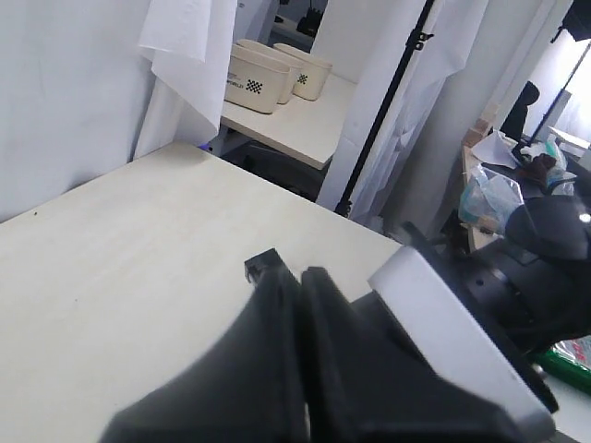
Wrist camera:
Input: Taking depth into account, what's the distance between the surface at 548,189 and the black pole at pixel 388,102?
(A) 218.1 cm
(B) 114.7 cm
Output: (B)
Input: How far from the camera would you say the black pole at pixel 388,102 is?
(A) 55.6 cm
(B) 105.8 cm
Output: (B)
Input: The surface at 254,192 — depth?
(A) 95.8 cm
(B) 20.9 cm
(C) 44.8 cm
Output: (A)
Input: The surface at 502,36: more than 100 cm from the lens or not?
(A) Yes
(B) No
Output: (A)
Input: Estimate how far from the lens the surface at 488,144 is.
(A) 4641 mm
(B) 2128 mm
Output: (B)
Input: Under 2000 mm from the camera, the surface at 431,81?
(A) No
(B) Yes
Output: (B)
